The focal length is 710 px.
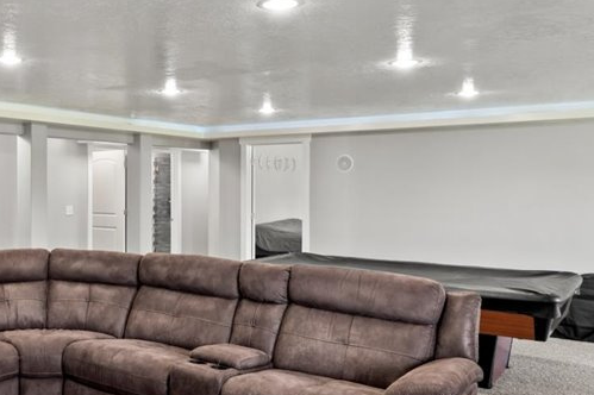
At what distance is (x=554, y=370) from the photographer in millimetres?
6247

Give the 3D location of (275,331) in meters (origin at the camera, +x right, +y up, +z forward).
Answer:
(-0.14, -0.77, 4.15)

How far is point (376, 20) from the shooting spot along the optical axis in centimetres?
381

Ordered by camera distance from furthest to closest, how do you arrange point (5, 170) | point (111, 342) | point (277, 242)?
point (277, 242)
point (5, 170)
point (111, 342)

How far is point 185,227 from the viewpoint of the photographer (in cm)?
1096

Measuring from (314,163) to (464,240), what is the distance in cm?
203

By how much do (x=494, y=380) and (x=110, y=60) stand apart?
362cm

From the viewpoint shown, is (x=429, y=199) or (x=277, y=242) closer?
(x=429, y=199)

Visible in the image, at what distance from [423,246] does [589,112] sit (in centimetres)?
221

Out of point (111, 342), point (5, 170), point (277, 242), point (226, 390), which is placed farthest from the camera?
point (277, 242)

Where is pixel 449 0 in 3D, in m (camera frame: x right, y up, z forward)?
(0.67, 0.91, 3.47)

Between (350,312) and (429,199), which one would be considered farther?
(429,199)

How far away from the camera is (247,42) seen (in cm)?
423

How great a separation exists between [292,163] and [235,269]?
247 inches

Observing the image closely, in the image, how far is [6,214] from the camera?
26.8 ft

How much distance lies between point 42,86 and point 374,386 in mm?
3678

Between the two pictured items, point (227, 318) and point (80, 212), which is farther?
point (80, 212)

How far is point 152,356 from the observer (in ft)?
12.9

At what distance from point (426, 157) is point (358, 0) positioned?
17.5 feet

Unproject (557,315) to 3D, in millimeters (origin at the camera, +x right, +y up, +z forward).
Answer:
(1665, -783, 5238)

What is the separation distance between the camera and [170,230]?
10.5m

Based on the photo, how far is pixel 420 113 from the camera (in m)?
8.07

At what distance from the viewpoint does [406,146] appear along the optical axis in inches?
343
